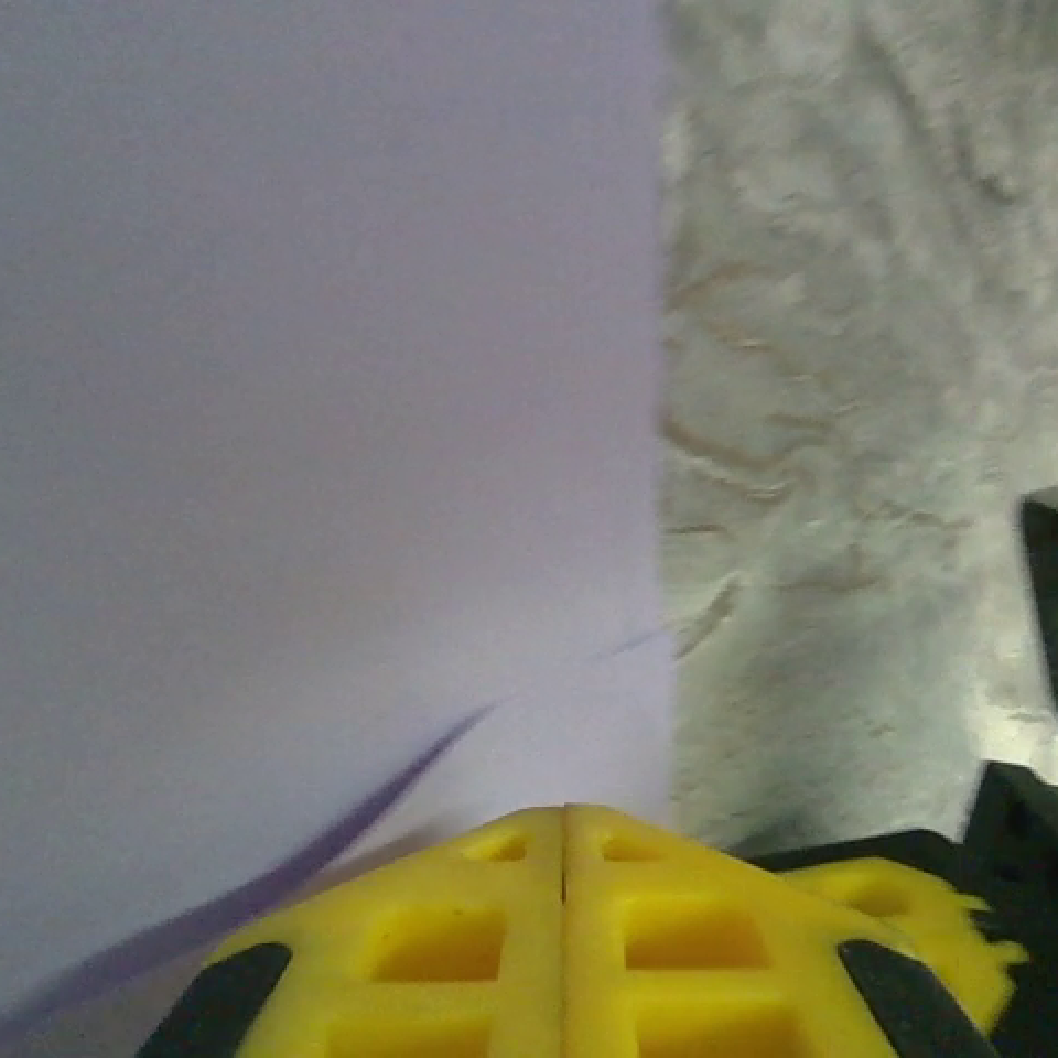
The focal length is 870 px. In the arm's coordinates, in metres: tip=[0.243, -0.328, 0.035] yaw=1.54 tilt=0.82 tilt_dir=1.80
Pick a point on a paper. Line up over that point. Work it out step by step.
Paper: pixel (243, 395)
Spot straight below the gripper: (440, 785)
Error right in the picture ≈ -0.022 m
Error up in the picture ≈ 0.049 m
Picture right, in the arm's axes = (cos(yaw), sin(yaw)) = (cos(1.54), sin(1.54)) = (0.031, 1.000)
Picture up, in the arm's axes = (-sin(yaw), cos(yaw)) = (-1.000, 0.031)
Move = error right × picture right + error up × picture up = -0.022 × (0.031, 1.000) + 0.049 × (-1.000, 0.031) = (-0.050, -0.020) m
New position = tip + move = (0.243, -0.328) + (-0.050, -0.020) = (0.193, -0.348) m
Length of the move = √((-0.050)² + (-0.020)²) = 0.054 m
Lined up before moving (within 0.02 m)? 0.054 ≥ 0.02, so no
